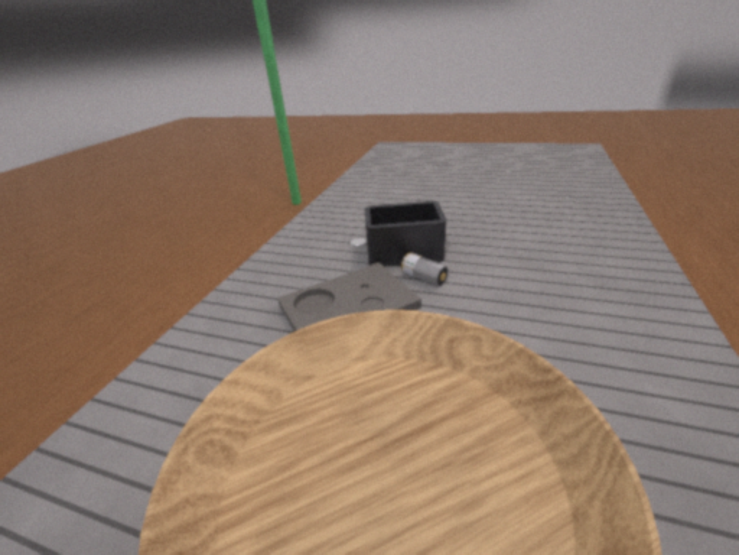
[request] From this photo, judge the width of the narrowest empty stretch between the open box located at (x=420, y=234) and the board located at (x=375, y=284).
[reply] about 0.3 inches
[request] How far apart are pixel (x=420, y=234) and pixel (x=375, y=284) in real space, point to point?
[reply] about 3.4 inches
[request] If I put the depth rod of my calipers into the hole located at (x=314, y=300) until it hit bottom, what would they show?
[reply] about 0.3 inches
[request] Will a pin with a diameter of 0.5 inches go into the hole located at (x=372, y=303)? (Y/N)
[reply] Y
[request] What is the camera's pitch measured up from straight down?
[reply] about 57 deg
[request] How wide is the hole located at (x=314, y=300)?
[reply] about 1.8 inches
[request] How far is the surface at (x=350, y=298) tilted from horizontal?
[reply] about 0 deg
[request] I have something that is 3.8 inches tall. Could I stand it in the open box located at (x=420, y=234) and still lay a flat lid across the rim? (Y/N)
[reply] N
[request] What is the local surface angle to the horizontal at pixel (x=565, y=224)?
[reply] about 0 deg
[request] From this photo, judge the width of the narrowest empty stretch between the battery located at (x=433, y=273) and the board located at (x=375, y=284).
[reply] about 0.6 inches
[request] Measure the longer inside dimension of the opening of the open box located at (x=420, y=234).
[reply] about 3.4 inches
